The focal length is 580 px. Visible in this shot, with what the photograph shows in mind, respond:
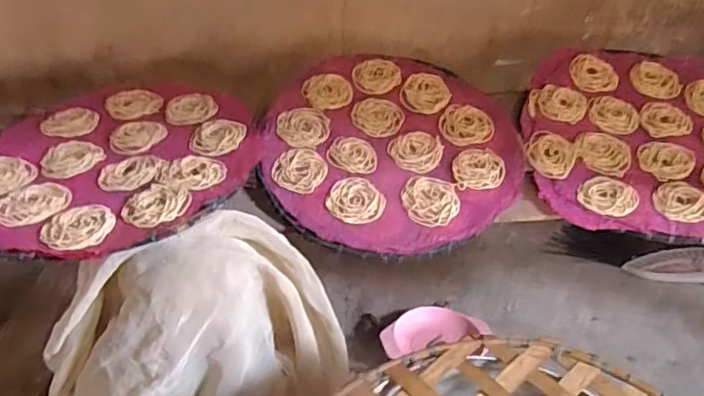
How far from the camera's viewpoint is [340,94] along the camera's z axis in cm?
86.5

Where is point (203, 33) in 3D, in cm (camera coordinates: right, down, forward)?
(-27.6, -30.8, 110.9)

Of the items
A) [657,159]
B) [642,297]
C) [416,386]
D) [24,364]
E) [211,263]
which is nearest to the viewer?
[416,386]

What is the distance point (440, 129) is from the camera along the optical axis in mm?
824

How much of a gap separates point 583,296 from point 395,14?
2.036 feet

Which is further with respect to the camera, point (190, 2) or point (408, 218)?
point (190, 2)

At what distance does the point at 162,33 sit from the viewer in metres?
1.116

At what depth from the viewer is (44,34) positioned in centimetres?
111.0

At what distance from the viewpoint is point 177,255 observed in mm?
615

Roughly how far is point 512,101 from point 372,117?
21.5 cm

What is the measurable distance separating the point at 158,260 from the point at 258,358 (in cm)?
15.1

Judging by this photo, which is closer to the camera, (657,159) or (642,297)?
(657,159)

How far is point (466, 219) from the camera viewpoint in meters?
0.728

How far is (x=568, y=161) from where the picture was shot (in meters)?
0.785

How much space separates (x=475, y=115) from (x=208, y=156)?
1.224 feet

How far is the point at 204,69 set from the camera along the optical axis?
116.1 cm

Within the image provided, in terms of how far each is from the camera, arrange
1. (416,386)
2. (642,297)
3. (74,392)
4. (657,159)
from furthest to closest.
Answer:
(642,297) > (657,159) > (74,392) > (416,386)

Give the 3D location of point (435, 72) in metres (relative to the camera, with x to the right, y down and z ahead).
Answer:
(0.127, -0.191, 0.886)

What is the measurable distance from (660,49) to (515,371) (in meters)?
0.830

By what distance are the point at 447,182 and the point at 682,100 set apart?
402 mm

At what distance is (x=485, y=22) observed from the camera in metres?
1.065

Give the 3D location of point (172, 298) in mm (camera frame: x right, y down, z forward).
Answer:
(-183, 103, 607)

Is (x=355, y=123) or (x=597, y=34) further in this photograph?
(x=597, y=34)
